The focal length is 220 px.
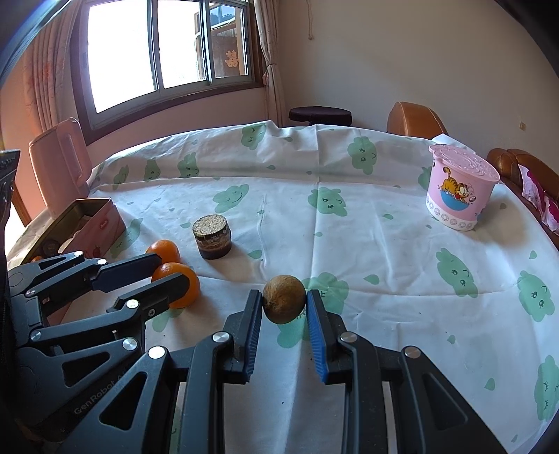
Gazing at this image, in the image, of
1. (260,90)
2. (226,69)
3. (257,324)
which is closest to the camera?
(257,324)

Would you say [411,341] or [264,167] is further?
[264,167]

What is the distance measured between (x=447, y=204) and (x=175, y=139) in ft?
1.498

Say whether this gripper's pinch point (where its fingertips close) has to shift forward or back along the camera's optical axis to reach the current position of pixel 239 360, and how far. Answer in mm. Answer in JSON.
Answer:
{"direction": "back", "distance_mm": 59}

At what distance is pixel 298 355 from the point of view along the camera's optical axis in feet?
0.402

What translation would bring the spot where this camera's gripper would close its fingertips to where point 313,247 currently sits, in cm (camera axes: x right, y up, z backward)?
(2.7, 3.1, -6.4)

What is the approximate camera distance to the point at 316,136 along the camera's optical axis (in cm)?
30.0

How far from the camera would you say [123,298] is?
8.8 centimetres

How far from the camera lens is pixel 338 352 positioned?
0.073 m

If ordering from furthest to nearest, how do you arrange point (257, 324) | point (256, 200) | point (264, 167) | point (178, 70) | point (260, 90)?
point (260, 90) > point (178, 70) > point (264, 167) > point (256, 200) > point (257, 324)

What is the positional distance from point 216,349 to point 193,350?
0.48 inches

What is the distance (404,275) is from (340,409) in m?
0.122

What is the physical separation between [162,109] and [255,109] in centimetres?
105.2

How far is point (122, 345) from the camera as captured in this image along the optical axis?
63 mm

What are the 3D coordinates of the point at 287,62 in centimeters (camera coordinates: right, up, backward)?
(5.9, 197.4, -177.0)

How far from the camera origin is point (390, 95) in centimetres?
160.4

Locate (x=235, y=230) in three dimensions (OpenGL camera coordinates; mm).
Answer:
(-48, 11, -219)

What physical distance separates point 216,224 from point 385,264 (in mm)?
154

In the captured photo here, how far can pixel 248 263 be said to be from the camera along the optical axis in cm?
18.5

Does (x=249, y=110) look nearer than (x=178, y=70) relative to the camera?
No

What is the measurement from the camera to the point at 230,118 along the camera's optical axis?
1.632m

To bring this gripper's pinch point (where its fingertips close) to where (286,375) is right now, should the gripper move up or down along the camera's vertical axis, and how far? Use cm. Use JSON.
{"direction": "down", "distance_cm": 4.7}

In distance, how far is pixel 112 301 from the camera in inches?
6.01

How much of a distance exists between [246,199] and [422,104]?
232.4cm

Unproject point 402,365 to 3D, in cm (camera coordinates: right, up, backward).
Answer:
(4.4, -4.6, -6.0)

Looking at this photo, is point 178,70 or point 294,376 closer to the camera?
point 294,376

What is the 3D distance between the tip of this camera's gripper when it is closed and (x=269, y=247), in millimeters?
75
